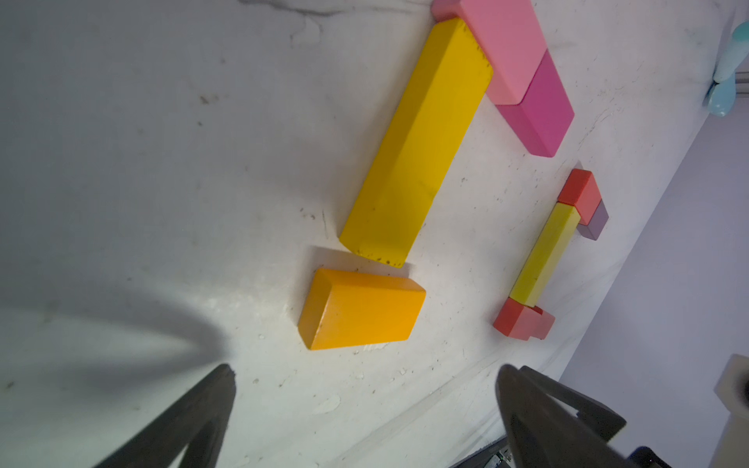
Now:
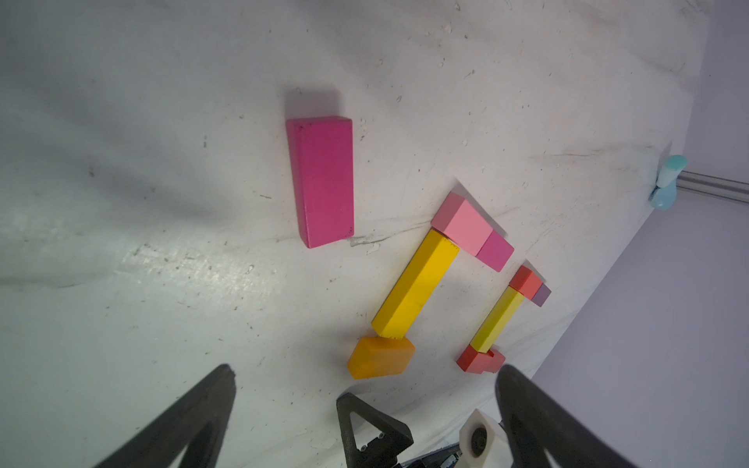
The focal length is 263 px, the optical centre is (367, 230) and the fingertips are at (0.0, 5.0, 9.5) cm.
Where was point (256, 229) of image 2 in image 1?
out of view
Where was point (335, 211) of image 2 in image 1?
out of view
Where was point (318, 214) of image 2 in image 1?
out of view
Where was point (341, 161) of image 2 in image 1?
out of view
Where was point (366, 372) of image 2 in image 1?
[336, 336]
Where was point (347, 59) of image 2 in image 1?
out of view
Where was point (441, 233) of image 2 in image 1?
[457, 15]
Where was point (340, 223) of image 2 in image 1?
out of view
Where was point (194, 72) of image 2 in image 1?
out of view
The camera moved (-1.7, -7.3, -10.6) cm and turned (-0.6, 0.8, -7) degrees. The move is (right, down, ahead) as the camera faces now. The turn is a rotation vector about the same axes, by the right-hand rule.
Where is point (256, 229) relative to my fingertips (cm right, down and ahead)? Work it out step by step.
Same point in image 1: out of view, so can't triangulate
Depth by eye ≈ 13.8 cm
Right of the camera = (x − centre x) × depth ÷ focal length = (256 − 367) × 13.8 ÷ 263 = -5.8 cm
Down from the camera = (y − centre y) × depth ÷ focal length = (229 − 230) × 13.8 ÷ 263 = -0.1 cm
From the fingertips = (right, down, depth) − fingertips = (-5.8, -0.1, 13.8) − (0.0, 5.0, 9.5) = (-5.8, -5.1, 4.3) cm
Would closing now pinch that exact spot? no
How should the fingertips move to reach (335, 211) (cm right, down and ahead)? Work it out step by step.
Same point in image 1: out of view, so can't triangulate
Depth by eye ≈ 14.0 cm
Right of the camera = (x − centre x) × depth ÷ focal length = (335 − 367) × 14.0 ÷ 263 = -1.7 cm
Down from the camera = (y − centre y) × depth ÷ focal length = (211 − 230) × 14.0 ÷ 263 = -1.0 cm
From the fingertips = (right, down, depth) − fingertips = (-1.7, -1.0, 14.0) − (0.0, 5.0, 9.5) = (-1.7, -6.0, 4.5) cm
Would closing now pinch that exact spot? no
